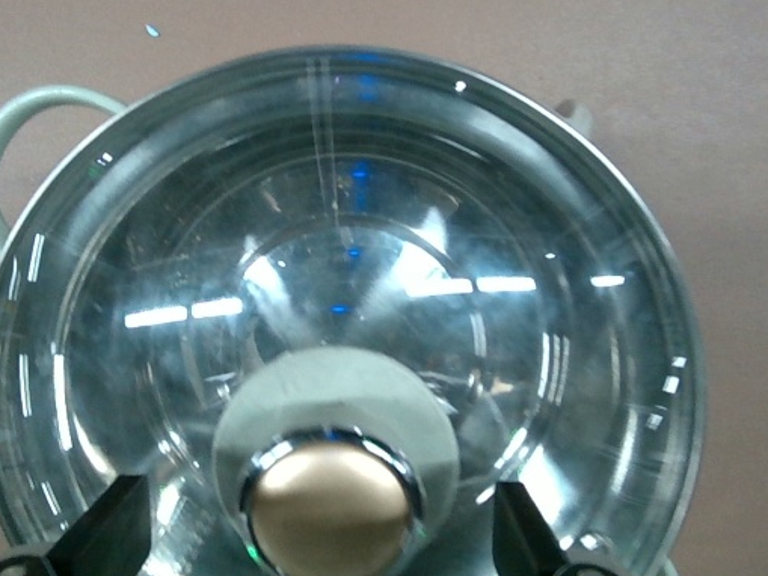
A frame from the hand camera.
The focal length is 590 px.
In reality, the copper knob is 3.6 cm wide.
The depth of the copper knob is 13.6 cm.
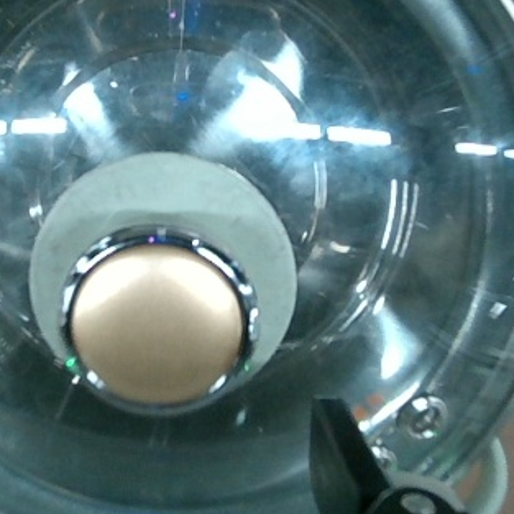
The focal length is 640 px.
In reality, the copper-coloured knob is 3.8 cm wide.
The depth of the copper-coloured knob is 13.6 cm.
